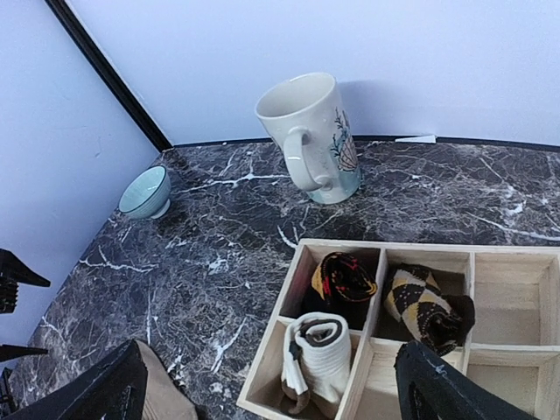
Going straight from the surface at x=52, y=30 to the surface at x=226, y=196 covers 0.601 m.
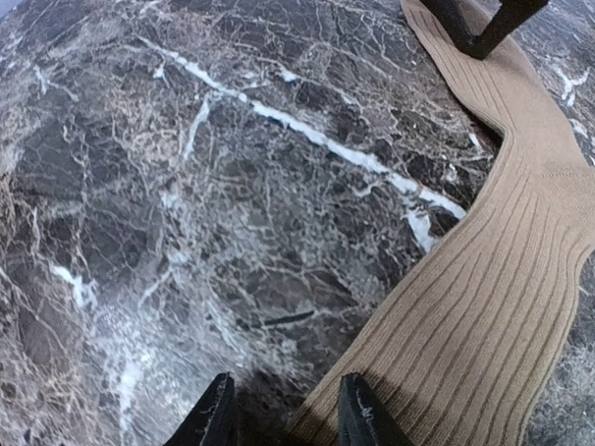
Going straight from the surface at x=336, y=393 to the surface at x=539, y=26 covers 0.281 m.
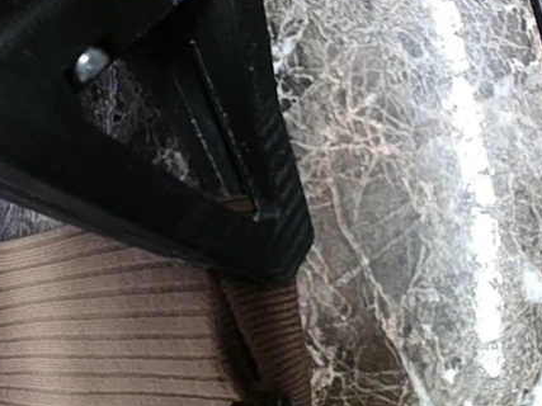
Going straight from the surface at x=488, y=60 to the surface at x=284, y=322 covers 0.086 m.
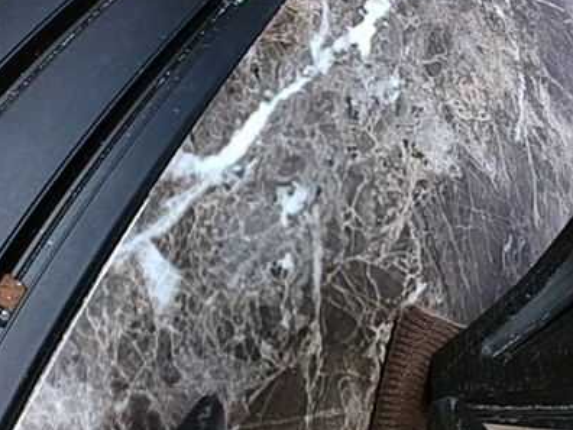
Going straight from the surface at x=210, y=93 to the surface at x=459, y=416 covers 0.100 m.
